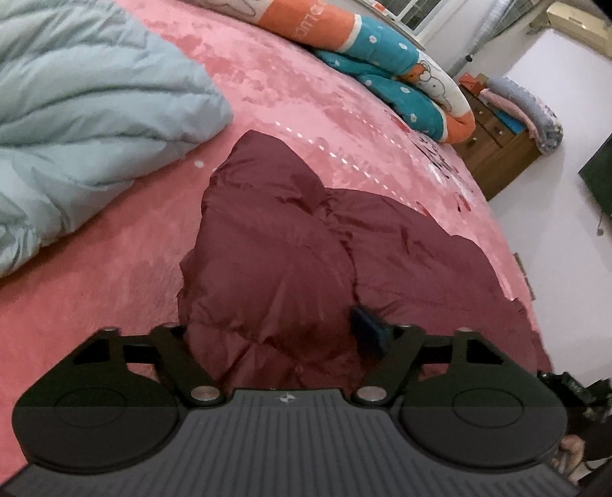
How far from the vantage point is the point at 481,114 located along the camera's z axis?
1334 millimetres

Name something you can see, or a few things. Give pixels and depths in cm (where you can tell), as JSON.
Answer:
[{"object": "maroon jacket", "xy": [291, 249]}, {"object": "long orange-and-teal pillow", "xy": [383, 69], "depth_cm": 60.1}, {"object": "pink bed", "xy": [96, 283]}, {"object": "pale blue quilt", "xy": [88, 115], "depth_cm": 9.9}]

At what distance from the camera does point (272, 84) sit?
1.051 ft

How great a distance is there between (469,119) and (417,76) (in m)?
0.222

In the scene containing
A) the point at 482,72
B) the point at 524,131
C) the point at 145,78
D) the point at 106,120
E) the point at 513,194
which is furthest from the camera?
the point at 482,72

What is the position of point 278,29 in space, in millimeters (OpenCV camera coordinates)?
(-33, -486, 512)

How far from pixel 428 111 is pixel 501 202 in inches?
45.66

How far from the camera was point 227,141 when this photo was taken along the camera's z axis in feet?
0.701

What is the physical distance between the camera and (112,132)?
116 mm

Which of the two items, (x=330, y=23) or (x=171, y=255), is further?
(x=330, y=23)

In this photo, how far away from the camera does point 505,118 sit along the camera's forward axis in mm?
1160

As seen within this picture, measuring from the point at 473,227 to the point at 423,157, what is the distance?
0.544 feet

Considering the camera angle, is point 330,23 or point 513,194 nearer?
point 330,23

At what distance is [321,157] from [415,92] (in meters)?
0.553

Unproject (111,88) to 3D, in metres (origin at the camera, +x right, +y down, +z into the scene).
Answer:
(-0.097, -0.082, 0.111)

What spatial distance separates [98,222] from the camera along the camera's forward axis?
125 millimetres

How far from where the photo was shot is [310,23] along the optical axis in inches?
19.63

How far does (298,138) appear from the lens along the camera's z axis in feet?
0.887
